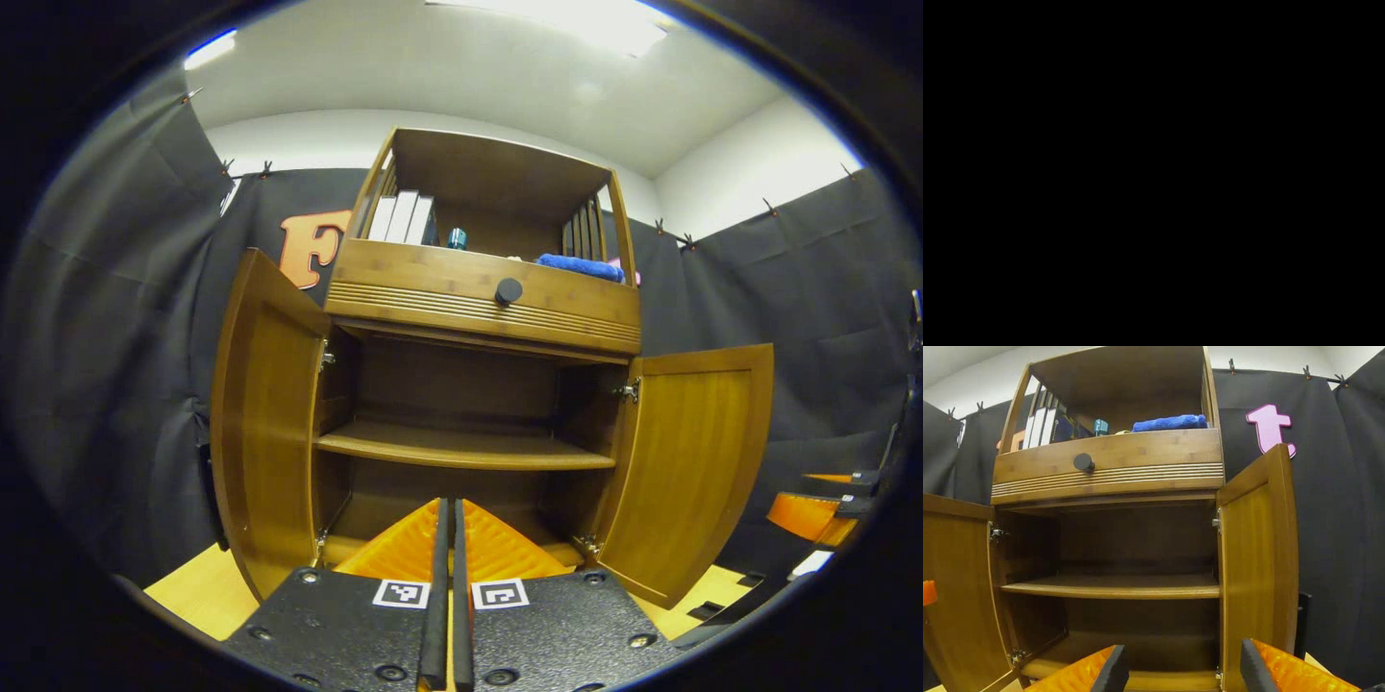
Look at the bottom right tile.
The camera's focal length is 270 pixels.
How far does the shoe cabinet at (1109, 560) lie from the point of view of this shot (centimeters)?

90.2 cm.

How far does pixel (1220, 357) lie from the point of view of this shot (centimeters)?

112.5 cm.

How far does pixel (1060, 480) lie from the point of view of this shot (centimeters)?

57.6 cm.

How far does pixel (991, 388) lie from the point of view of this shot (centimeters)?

132.9 cm.

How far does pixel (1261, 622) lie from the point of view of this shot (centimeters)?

28.2 cm.

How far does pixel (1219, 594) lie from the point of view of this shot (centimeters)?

51.0 cm.

